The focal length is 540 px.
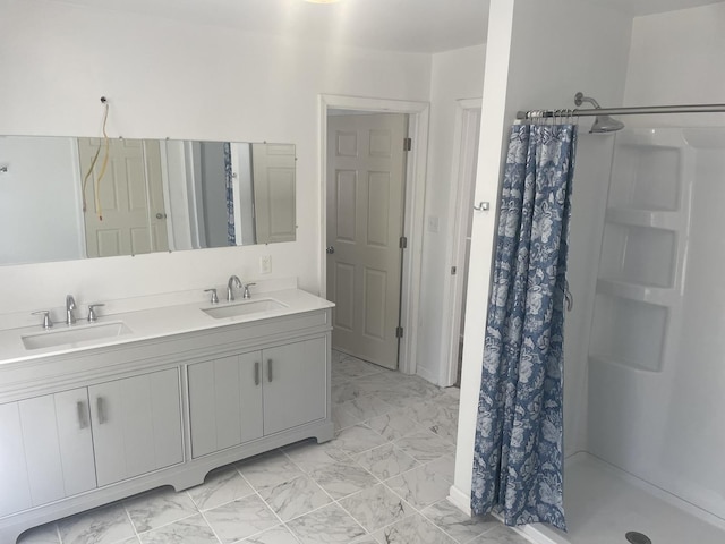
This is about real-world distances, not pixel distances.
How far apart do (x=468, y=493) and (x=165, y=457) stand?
1.50 metres

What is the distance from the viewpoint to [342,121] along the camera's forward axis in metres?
4.27

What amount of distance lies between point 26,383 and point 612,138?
117 inches

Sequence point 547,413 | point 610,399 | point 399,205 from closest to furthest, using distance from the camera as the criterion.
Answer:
point 547,413, point 610,399, point 399,205

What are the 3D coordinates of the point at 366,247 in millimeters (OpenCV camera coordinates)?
(32, -195, 4344)

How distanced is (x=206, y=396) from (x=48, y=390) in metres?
0.72

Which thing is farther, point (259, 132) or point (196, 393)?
point (259, 132)

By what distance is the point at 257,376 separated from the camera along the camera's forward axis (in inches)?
115

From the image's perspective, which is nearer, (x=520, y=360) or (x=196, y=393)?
(x=520, y=360)

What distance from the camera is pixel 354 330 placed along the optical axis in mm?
4605

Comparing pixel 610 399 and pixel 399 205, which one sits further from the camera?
pixel 399 205

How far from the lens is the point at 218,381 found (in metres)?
2.79

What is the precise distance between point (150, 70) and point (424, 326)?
2.55 meters

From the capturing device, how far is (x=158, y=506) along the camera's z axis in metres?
2.67

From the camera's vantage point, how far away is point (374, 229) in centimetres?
426

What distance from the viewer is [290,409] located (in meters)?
3.10

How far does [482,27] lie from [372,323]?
7.74 ft

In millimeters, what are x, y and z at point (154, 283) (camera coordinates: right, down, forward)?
(-1152, 66, 3014)

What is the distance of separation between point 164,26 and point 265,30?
0.55 meters

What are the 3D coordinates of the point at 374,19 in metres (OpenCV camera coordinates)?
(0.06, -1.31, 2.83)

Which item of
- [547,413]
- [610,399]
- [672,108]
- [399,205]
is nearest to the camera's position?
[672,108]

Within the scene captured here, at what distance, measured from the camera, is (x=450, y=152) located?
3768 millimetres

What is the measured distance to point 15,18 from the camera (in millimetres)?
2455
